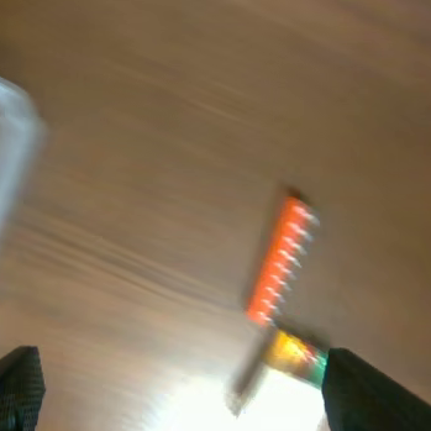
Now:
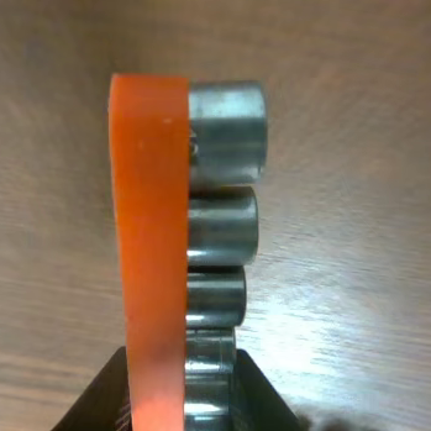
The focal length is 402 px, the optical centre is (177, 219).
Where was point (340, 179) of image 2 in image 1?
[328, 212]
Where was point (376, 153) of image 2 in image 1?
[342, 205]
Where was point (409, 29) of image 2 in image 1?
[356, 163]
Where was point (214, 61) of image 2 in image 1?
[292, 158]
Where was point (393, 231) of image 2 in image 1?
[345, 238]
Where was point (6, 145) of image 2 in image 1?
[207, 170]
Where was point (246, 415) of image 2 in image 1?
on the gripper
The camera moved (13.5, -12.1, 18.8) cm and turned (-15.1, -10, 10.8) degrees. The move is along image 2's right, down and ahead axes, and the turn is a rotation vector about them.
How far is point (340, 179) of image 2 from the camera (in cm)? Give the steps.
Match in image 1: (328, 212)
Lens distortion: small
With the camera's turn undone = (328, 212) rotated by (15.1, 10, -10.8) degrees = (410, 57)
Disparity in y = 57 − 179 = -122 px
Pixels from centre = 57 − 219 = -162 px
Depth = (focal length × move down − pixels from centre × move ahead) ÷ disparity = (402 × (-12.1) − (-162) × 18.8) ÷ (-122) = (-4864.2 − (-3045.6)) ÷ (-122) = -1818.6 ÷ (-122) = 14.9 cm
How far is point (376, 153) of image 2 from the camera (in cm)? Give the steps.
Match in image 1: (342, 205)
Lens distortion: small
With the camera's turn undone = (342, 205) rotated by (15.1, 10, -10.8) degrees = (427, 45)
Disparity in y = 45 − 153 = -108 px
Pixels from centre = 45 − 219 = -174 px
Depth = (focal length × move down − pixels from centre × move ahead) ÷ disparity = (402 × (-12.1) − (-174) × 18.8) ÷ (-108) = (-4864.2 − (-3271.2)) ÷ (-108) = -1593 ÷ (-108) = 14.8 cm
